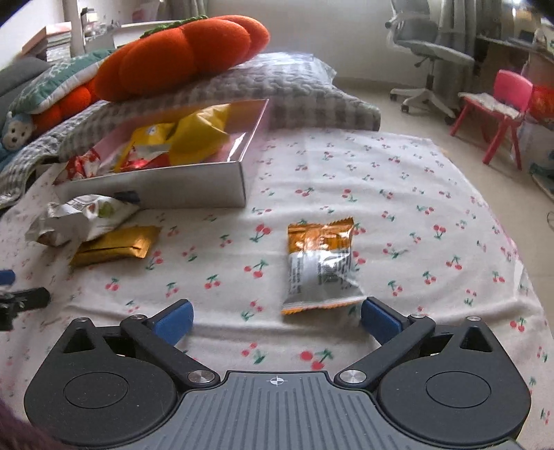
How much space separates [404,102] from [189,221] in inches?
65.78

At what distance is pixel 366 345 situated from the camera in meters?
0.132

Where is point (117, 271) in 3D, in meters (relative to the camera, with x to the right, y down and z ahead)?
(-0.132, 0.027, 0.182)

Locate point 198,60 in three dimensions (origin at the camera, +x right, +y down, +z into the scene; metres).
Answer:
(-0.130, -0.291, 0.332)

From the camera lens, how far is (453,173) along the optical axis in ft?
0.861

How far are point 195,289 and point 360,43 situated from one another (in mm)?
2254

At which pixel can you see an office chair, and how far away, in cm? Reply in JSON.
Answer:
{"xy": [429, 55], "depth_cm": 106.0}

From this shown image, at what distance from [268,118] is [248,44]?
0.184 meters

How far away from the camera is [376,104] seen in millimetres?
1494

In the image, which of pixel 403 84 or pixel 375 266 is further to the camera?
pixel 403 84

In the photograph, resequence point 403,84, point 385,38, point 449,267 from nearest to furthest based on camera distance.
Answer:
point 449,267 → point 385,38 → point 403,84

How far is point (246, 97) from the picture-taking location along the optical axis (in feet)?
1.147

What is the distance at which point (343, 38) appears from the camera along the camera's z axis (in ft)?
5.126

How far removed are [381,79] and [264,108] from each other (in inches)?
82.12

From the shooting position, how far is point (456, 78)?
50.61 inches

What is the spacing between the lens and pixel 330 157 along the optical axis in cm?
28.6

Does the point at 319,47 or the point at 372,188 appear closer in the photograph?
the point at 372,188

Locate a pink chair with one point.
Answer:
(502, 100)

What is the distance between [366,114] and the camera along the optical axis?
34.4cm

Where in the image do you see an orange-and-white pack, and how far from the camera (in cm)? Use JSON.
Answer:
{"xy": [320, 266], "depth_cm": 15.9}
